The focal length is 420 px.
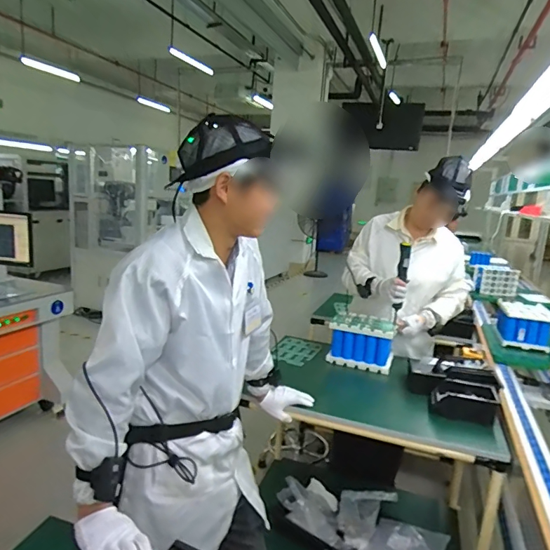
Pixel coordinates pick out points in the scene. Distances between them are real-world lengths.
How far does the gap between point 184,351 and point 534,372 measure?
201.3cm

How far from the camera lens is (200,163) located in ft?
2.919

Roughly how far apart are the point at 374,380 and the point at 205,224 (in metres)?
1.039

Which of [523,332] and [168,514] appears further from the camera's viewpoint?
[523,332]

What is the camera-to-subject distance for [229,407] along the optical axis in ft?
3.252

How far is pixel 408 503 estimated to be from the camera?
207.4cm

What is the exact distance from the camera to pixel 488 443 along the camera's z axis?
4.270ft

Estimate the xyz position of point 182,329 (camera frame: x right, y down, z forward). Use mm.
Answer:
(-191, 112, 858)

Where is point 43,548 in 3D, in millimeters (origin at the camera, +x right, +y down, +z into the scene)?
(-400, 471, 718)

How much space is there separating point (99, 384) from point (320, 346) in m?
1.283

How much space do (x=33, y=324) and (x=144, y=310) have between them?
2.018 meters

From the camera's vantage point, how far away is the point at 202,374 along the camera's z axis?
3.035 ft

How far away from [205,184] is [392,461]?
1960mm

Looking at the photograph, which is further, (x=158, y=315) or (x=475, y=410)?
(x=475, y=410)

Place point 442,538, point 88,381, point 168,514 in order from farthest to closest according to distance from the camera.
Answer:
1. point 442,538
2. point 168,514
3. point 88,381

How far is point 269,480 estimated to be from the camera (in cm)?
204.3

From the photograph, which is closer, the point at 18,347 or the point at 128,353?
the point at 128,353

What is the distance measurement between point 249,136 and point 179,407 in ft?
1.998

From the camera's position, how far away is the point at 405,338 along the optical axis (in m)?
1.817

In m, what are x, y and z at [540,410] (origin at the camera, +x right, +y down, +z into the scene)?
(1.154, 0.590, 1.812)

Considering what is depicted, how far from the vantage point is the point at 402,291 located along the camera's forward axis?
167.3cm

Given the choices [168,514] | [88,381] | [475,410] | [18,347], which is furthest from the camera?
[18,347]

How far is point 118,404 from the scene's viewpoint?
0.776m
